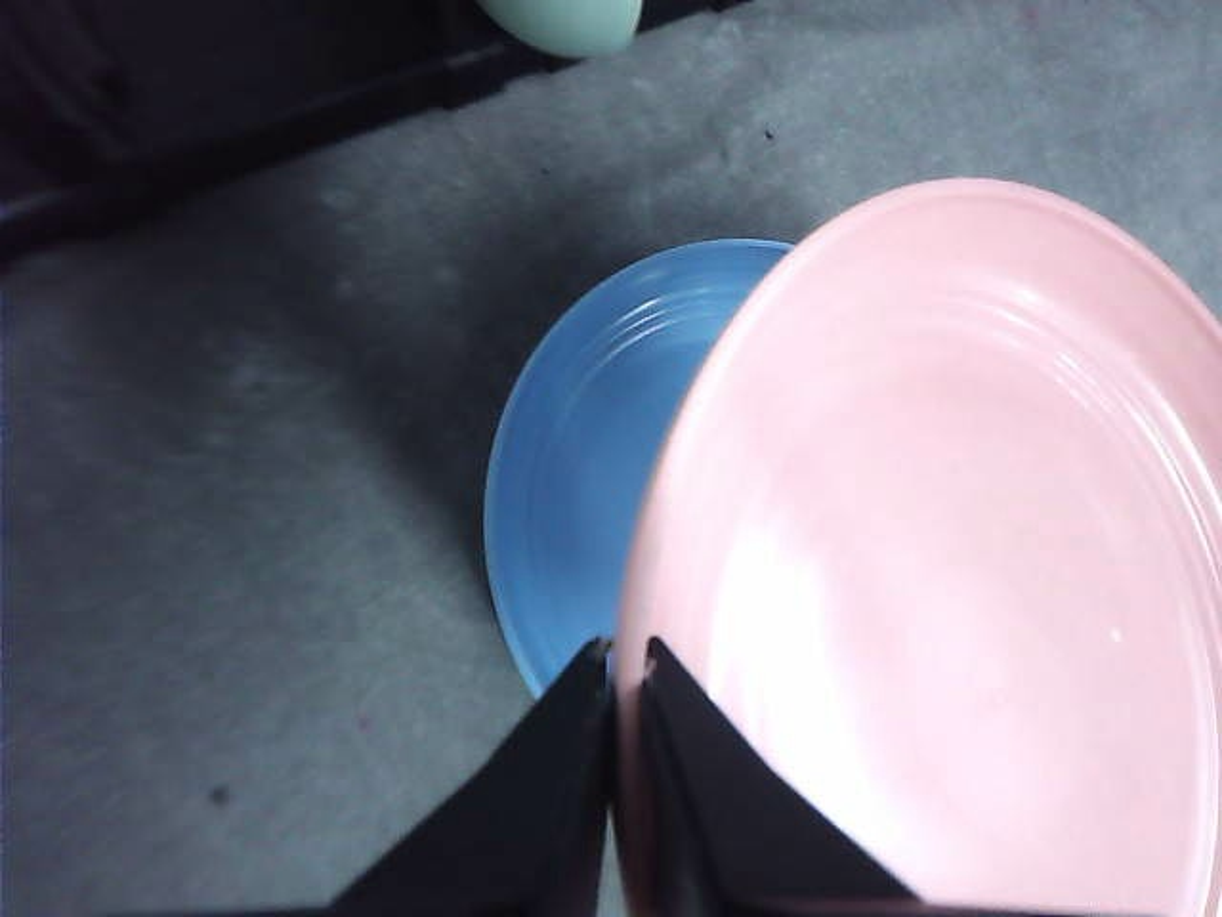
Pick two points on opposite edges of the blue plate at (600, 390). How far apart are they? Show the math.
Physical span ≈ 13.9 cm
Opposite edges: (506, 634), (684, 247)
Span in pixels = √((684 − 506)² + (634 − 247)²) = 426 px
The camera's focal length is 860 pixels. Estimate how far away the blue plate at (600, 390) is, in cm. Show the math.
Distance = focal length × physical span / span in pixels = 860 × 13.9 / 426 = 28.1 cm
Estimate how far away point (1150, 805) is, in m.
0.210
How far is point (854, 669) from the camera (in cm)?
17.7
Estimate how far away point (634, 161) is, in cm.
33.0
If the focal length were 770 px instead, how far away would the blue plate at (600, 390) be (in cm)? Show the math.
Distance = focal length × physical span / span in pixels = 770 × 13.9 / 426 = 25.1 cm
